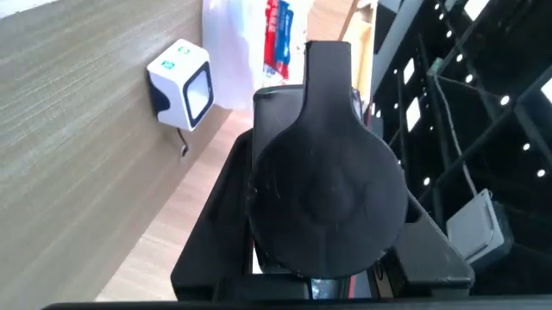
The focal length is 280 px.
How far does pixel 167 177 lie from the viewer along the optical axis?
2.062ft

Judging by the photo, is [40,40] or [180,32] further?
[180,32]

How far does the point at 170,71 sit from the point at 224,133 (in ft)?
1.51

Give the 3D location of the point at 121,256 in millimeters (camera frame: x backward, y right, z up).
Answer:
(-538, -299, -201)

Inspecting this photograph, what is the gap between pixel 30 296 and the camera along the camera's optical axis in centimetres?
34.8

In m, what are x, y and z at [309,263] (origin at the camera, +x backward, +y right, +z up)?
(-0.062, 0.007, -0.024)

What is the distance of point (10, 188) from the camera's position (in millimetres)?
267

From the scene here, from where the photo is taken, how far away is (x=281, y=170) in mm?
64

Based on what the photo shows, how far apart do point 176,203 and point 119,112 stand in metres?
0.34

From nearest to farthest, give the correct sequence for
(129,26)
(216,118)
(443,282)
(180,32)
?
1. (443,282)
2. (129,26)
3. (180,32)
4. (216,118)

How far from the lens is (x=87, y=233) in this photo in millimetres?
414

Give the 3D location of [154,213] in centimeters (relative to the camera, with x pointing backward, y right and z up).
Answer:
(-62.4, -26.9, -13.7)

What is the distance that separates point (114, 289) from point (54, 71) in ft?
1.39

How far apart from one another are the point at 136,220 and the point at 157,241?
0.07 m

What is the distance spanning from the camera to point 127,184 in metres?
0.47

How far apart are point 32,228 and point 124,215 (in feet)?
0.64

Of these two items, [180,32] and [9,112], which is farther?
[180,32]

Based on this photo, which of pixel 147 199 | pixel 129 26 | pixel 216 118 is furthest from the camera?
pixel 216 118

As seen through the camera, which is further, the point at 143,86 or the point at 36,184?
the point at 143,86

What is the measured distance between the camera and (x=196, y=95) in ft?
1.49

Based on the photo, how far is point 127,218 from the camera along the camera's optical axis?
1.694 ft

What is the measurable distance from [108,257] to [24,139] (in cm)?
31.6

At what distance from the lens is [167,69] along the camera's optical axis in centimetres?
40.5
